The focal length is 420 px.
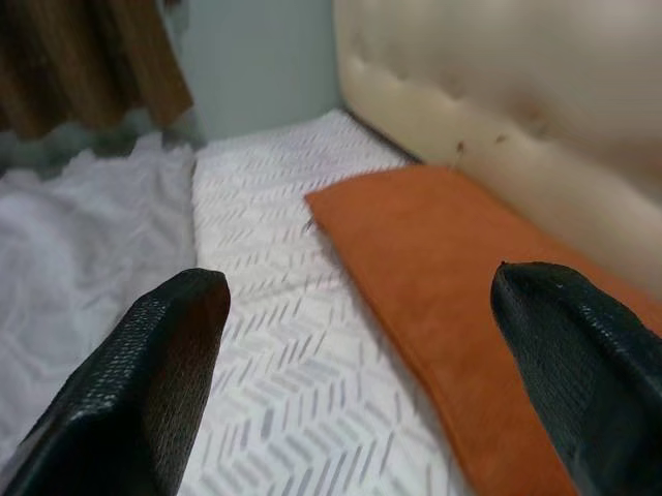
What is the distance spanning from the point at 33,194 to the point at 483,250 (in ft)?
2.806

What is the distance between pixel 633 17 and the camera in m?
0.331

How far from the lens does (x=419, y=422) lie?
386 mm

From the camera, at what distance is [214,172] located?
871 mm

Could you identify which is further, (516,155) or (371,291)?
(516,155)

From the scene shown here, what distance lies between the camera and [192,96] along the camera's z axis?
0.952 meters

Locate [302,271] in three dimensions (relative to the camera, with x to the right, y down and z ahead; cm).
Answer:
(-4.3, 3.2, 58.3)

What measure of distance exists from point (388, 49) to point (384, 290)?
20.41 inches

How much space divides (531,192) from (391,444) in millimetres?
327

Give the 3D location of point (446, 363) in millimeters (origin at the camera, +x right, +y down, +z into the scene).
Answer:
(89, 91, 331)

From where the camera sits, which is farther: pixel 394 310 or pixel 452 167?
pixel 452 167

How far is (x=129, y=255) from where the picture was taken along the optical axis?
0.611 m

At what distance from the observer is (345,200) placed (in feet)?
1.777

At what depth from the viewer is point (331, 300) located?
1.734 feet

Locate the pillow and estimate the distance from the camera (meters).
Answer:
(454, 280), 0.381 meters

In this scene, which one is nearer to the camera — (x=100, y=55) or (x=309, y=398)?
(x=309, y=398)

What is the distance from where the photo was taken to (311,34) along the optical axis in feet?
3.100

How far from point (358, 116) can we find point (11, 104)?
26.91 inches
